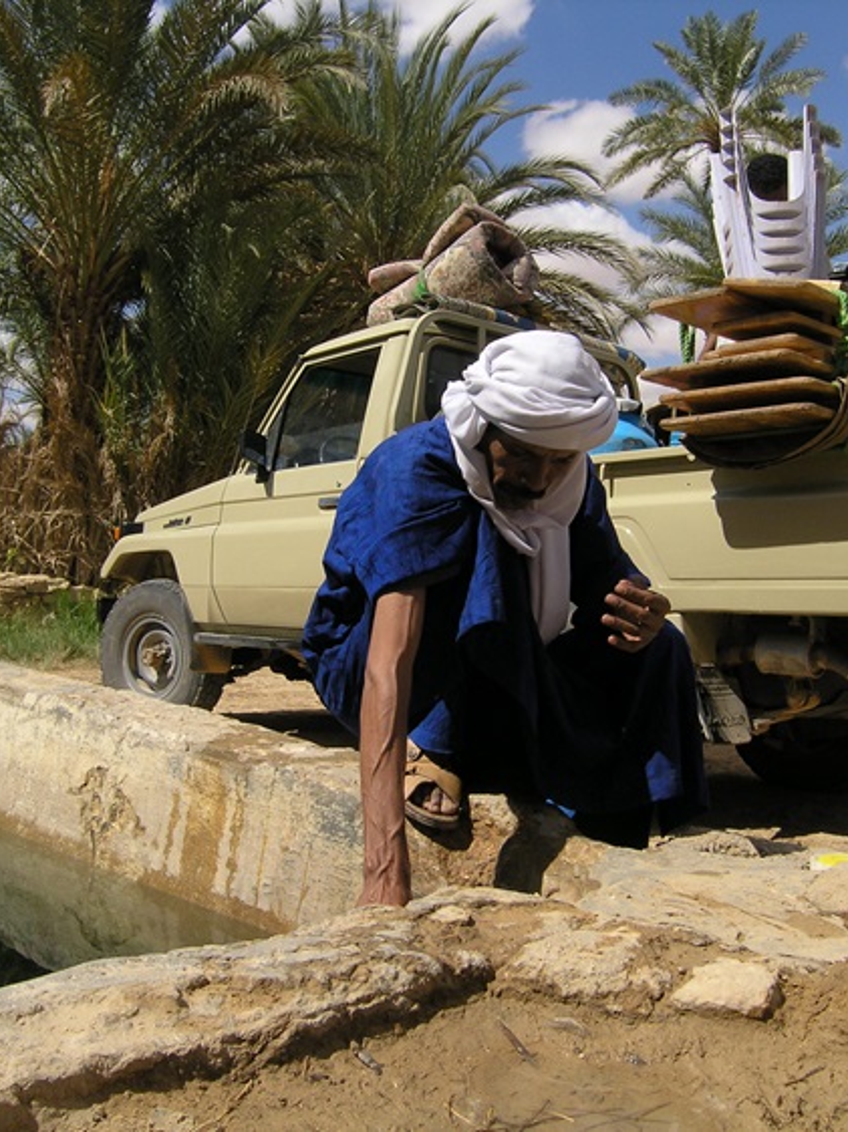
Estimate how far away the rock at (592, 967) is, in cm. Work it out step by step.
Opposite edges: (511, 957), (671, 986)
Physical size: about 28.3 cm
Size in pixels = sqrt((671 - 511)^2 + (986 - 957)^2) = 163 px
Focal length: about 1170 px
Depth = focal length * physical size / size in pixels = 1170 * 28.3 / 163 = 203.1 cm
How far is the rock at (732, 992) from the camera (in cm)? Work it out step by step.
Opposite edges: (672, 992), (779, 1004)
Physical size: about 18.0 cm
Size in pixels = sqrt((779 - 672)^2 + (1004 - 992)^2) = 108 px
Depth = focal length * physical size / size in pixels = 1170 * 18.0 / 108 = 195.0 cm
